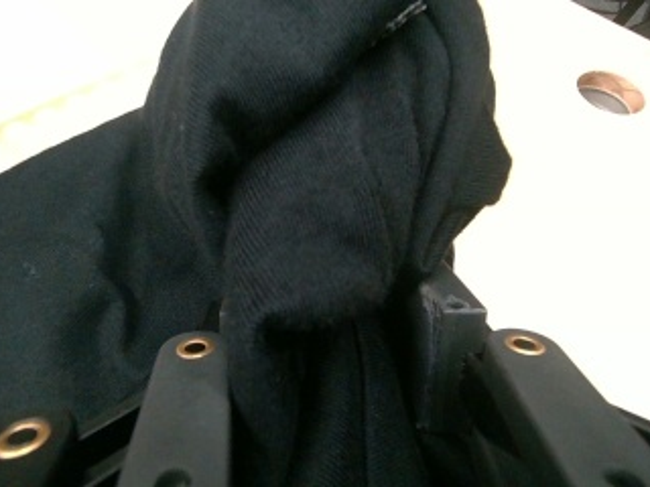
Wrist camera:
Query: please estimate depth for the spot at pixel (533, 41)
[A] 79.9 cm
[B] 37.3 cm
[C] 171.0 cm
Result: B
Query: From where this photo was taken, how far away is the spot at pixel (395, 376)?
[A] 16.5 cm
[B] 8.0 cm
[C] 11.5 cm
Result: B
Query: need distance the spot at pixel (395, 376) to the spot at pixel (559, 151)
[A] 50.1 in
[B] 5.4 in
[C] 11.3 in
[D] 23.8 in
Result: C
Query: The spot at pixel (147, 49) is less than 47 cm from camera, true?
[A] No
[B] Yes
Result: B
